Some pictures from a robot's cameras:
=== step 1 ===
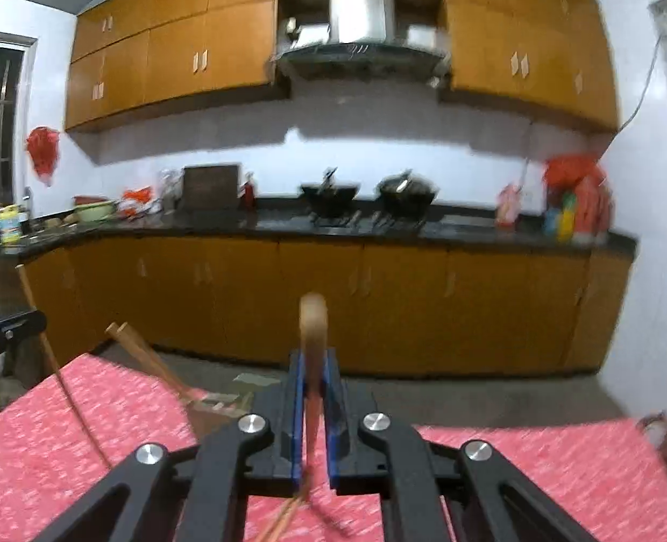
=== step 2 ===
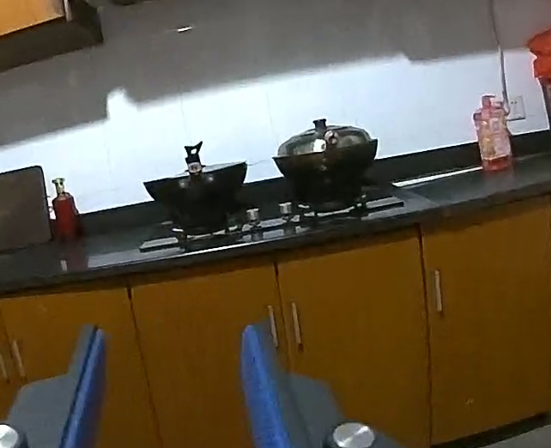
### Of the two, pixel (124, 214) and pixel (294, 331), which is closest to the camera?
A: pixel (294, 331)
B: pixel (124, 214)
A

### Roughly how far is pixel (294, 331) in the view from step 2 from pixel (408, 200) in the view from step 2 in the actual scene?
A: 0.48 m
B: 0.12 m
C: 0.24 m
A

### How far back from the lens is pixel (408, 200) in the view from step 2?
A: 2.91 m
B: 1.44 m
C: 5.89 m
B

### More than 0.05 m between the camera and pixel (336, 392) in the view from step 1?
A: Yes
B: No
A

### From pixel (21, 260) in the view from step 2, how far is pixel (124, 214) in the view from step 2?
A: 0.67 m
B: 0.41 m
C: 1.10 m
B

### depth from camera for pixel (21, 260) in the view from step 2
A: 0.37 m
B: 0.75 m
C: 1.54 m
C

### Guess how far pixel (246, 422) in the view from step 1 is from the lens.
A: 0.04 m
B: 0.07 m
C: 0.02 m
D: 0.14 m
B

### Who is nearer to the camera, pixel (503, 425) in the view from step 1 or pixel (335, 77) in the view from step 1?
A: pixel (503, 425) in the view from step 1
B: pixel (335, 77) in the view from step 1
A

